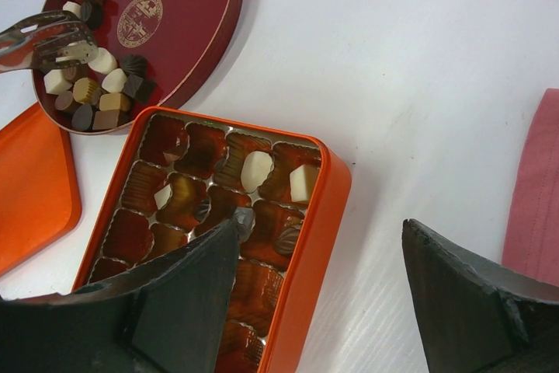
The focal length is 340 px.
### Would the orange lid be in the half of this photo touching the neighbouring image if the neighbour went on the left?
Yes.

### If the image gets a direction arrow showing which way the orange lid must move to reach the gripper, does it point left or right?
Right.

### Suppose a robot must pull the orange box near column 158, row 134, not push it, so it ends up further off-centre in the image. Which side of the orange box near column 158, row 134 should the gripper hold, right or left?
Left.

